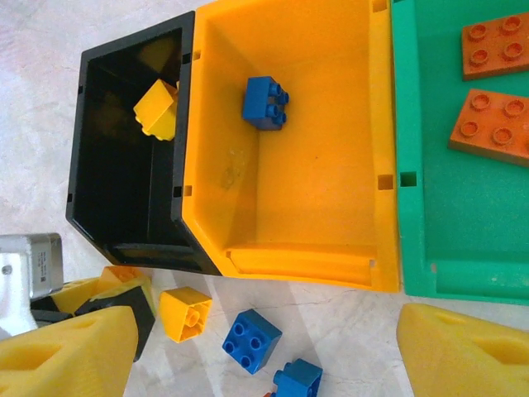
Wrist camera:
[INFO] fingertips to the yellow-orange bin at (x=314, y=182): 6.3 inches
[INFO] the black bin at (x=124, y=165) lateral offset: left: 5.0 inches
[INFO] tool tip to the black bin at (x=124, y=165) along axis: 8.3 inches
